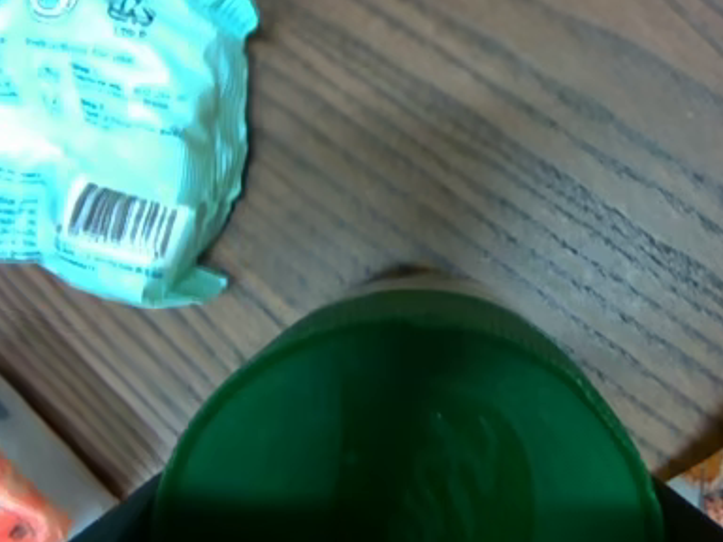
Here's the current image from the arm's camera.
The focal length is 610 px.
(1) For the teal packet at (38,85) to come early in a sideways sweep across the picture, which side should the sweep start on, left or right?
Solution: left
(2) Which sideways error, right or left from the camera's view, does the teal packet at (38,85) have when the gripper is the reference?
Solution: left
(3) A robot ignoring depth compares the image sizes of the green lid and the teal packet at (38,85). Would it underestimate or overestimate the true size of the teal packet at (38,85) relative to the green lid?
Solution: underestimate
